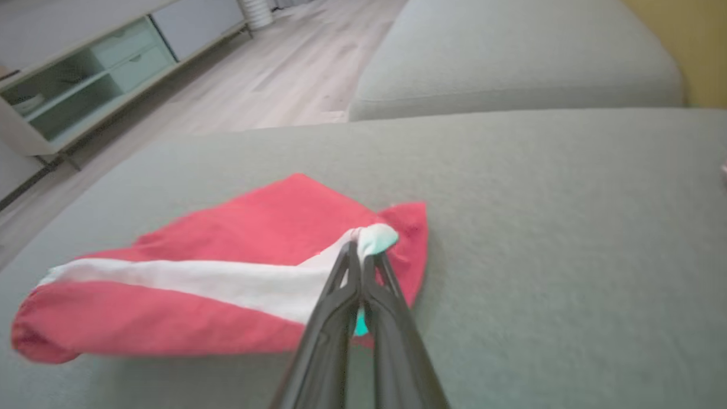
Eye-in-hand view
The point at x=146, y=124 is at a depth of 184.3 cm.
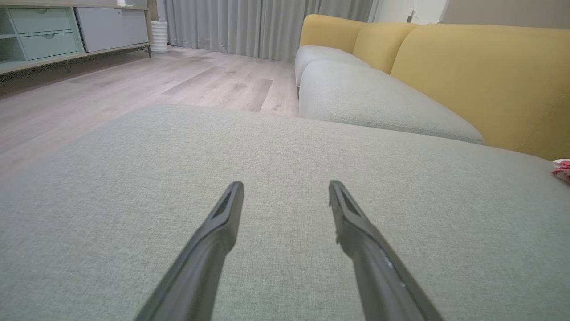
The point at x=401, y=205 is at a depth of 25.5 cm.
